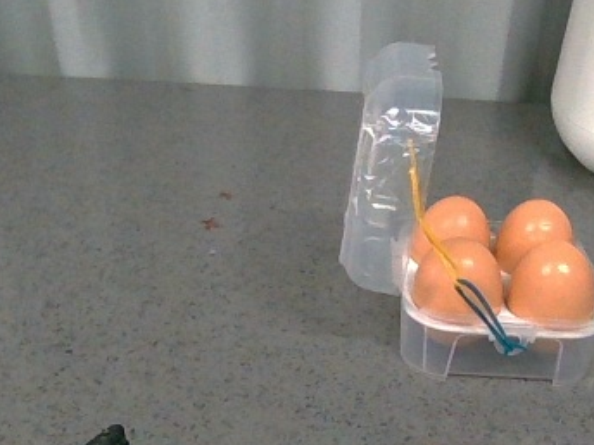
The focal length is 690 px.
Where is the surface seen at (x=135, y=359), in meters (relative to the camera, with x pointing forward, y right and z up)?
(0.333, -0.077, -0.066)

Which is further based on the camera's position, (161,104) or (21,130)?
(161,104)

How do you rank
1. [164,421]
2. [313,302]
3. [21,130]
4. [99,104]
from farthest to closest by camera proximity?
[99,104] → [21,130] → [313,302] → [164,421]

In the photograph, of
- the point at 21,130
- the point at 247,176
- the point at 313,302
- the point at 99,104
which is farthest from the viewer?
the point at 99,104

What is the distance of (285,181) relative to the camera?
1.775 feet

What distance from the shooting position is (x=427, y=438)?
0.919 ft

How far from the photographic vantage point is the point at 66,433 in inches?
11.24

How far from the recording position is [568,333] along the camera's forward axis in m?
0.302

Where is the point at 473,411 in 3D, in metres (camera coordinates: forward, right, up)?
(0.296, 0.079, -0.084)

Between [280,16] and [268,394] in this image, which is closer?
[268,394]

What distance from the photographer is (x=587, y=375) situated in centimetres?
32.1

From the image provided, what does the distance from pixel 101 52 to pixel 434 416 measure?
24.41 inches

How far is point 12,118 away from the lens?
0.682m

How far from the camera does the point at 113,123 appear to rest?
675 mm

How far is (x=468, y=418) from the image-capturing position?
0.960 ft

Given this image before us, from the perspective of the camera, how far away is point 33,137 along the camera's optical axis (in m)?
0.629

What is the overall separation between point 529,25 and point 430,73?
1.632ft

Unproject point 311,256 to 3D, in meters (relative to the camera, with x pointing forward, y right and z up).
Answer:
(0.430, 0.010, -0.021)

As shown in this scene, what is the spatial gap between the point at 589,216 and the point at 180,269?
0.296 meters

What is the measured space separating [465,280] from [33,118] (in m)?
0.511

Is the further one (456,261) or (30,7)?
(30,7)

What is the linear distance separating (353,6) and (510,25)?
0.534 feet

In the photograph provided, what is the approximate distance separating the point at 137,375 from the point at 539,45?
58.0 centimetres
